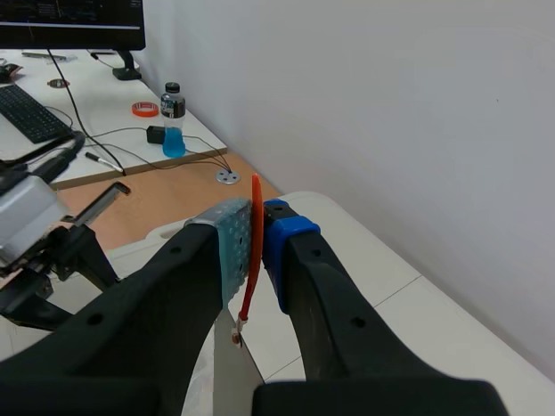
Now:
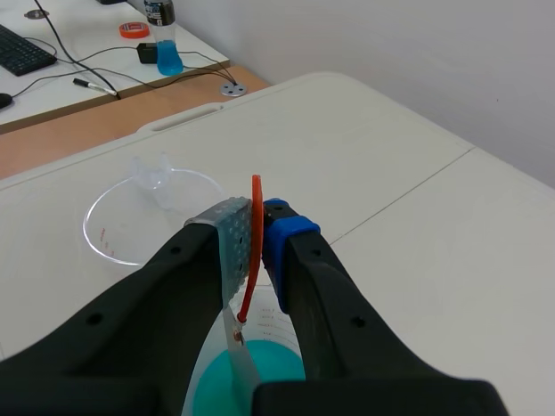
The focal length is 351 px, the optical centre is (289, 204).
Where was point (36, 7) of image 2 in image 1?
[59, 76]
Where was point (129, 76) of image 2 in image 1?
[136, 154]
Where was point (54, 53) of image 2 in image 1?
[70, 125]
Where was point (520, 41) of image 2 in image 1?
[461, 192]
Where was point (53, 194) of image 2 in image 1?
[77, 294]
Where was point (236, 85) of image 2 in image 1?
[230, 173]
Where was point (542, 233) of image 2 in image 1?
[464, 360]
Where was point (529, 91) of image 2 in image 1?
[468, 229]
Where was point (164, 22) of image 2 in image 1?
[175, 115]
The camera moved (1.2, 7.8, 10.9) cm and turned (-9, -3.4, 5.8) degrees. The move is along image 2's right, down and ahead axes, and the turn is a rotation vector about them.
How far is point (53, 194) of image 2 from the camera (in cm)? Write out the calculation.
Match in image 1: (77, 294)
Lens distortion: small
Corrected for the turn = (77, 294) rotated by (9, 3.4, -5.8) degrees = (117, 254)
Disparity in x = 117 - 53 = 64 px
Pixels from centre = 117 - 289 = -172 px
Depth = (focal length * move right - pixels from centre * move ahead) / disparity = (351 * 1.2 - (-172) * 10.9) / 64 = (421.2 - (-1874.8)) / 64 = 2296 / 64 = 35.9 cm
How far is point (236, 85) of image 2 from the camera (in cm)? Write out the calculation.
Match in image 1: (230, 173)
Lens distortion: small
Corrected for the turn = (230, 173) rotated by (9, 3.4, -5.8) degrees = (244, 122)
Disparity in y = 122 - 85 = 37 px
Pixels from centre = 122 - 204 = -82 px
Depth = (focal length * move down - pixels from centre * move ahead) / disparity = (351 * 7.8 - (-82) * 10.9) / 37 = (2737.8 - (-893.8)) / 37 = 3631.6 / 37 = 98.2 cm
